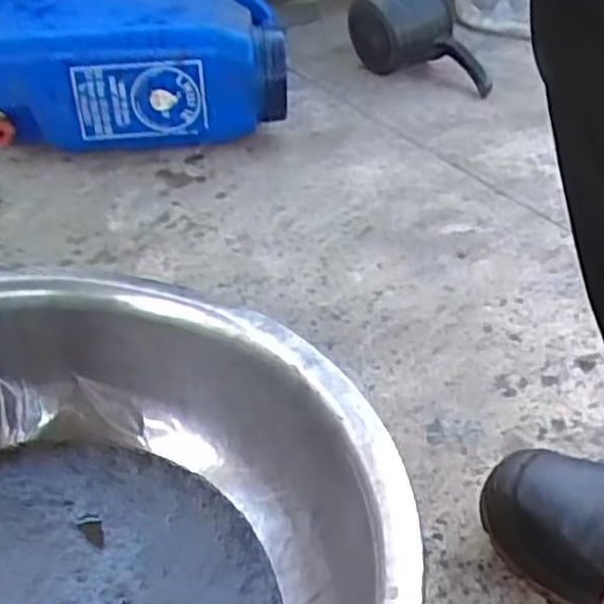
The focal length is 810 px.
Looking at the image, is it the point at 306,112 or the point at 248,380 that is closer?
the point at 248,380

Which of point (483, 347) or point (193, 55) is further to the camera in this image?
point (193, 55)

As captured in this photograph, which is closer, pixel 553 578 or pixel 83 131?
pixel 553 578

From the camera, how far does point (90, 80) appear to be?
100.8 centimetres

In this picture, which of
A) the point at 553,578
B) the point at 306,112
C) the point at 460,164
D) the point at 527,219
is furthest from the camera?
the point at 306,112

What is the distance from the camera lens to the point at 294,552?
0.569m

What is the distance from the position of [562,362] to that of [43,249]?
23.01 inches

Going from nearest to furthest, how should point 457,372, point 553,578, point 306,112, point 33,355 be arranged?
1. point 553,578
2. point 33,355
3. point 457,372
4. point 306,112

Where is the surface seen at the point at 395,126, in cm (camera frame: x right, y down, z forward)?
(13.2, -24.9, 115.8)

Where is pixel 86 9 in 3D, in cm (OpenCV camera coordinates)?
(-27.8, -37.6, 104.3)

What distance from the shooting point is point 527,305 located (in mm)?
843

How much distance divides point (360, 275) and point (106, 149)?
418 mm

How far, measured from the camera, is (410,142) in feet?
3.698

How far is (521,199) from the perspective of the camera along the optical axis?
39.34 inches

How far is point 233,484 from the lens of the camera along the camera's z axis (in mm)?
629

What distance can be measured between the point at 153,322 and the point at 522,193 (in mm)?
563

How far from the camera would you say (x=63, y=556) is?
0.582 meters

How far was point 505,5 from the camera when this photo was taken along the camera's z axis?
1.532 meters

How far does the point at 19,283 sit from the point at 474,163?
2.152ft

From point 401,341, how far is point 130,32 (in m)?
0.531

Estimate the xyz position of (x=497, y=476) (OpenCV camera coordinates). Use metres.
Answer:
(0.144, 0.129, 0.600)

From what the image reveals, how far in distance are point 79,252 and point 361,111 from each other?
0.486 m

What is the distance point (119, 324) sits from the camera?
0.645 metres
